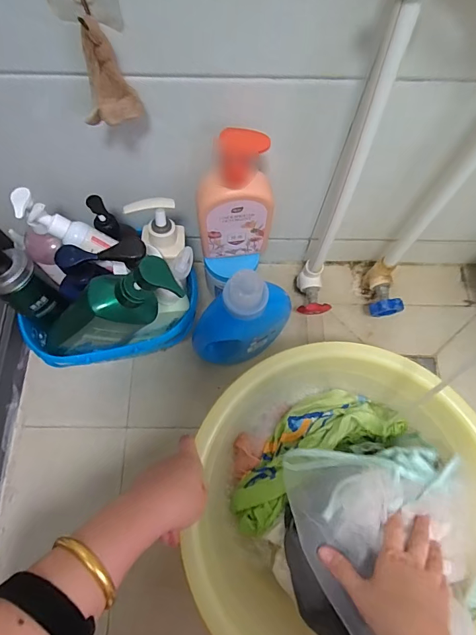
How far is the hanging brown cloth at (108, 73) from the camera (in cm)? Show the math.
Endpoints: (88, 15), (96, 125)
Physical size: about 10.0 cm
Size in pixels = sqrt((96 - 88)^2 + (125 - 15)^2) = 110 px
Focal length: about 390 px
Distance from the camera = focal length * physical size / size in pixels = 390 * 10.0 / 110 = 35.5 cm
